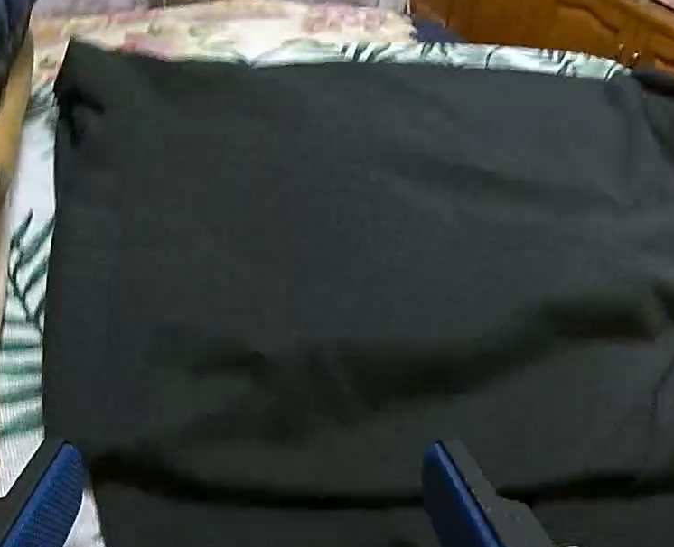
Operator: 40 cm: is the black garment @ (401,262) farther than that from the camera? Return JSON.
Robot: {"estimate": false}
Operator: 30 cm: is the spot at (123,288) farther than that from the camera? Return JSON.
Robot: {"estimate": false}
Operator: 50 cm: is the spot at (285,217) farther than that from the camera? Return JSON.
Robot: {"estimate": false}
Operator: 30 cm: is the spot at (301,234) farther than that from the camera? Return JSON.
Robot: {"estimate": false}
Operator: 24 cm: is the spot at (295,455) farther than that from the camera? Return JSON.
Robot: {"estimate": false}
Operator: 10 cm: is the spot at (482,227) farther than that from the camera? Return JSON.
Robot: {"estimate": true}
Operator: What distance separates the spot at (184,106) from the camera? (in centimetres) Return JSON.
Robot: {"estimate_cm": 24.4}
